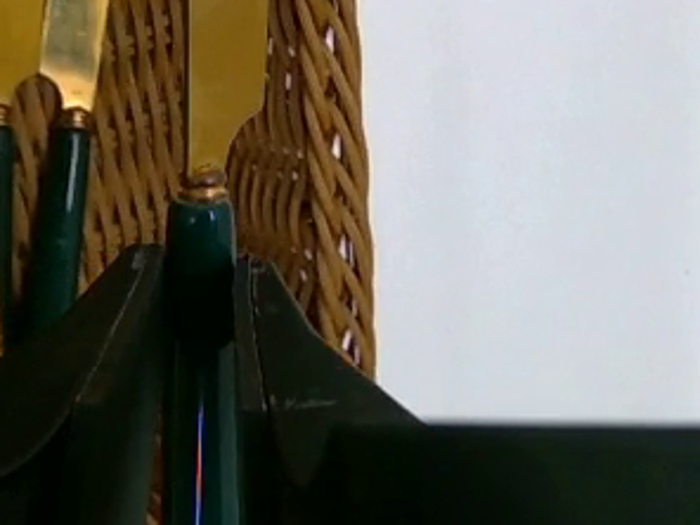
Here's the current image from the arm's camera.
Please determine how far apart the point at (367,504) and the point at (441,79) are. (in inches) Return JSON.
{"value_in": 12.4}
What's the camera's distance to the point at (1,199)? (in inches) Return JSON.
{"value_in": 8.7}
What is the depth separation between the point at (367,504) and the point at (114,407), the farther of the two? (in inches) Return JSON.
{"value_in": 2.3}
